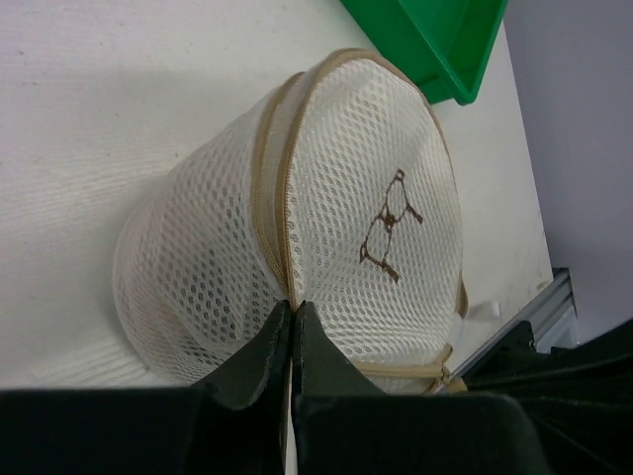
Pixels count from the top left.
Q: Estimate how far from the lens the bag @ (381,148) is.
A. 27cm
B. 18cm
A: B
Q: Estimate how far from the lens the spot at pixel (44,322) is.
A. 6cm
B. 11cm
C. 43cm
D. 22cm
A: D
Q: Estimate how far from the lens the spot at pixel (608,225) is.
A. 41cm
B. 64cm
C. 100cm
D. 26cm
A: B
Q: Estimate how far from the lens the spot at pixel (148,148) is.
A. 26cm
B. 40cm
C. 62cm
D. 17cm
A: A
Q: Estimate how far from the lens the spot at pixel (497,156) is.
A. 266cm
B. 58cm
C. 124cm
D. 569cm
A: B
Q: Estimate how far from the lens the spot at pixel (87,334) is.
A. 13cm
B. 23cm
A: B
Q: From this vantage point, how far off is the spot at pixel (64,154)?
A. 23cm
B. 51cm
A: A
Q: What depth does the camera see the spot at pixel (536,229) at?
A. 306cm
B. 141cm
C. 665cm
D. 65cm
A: D
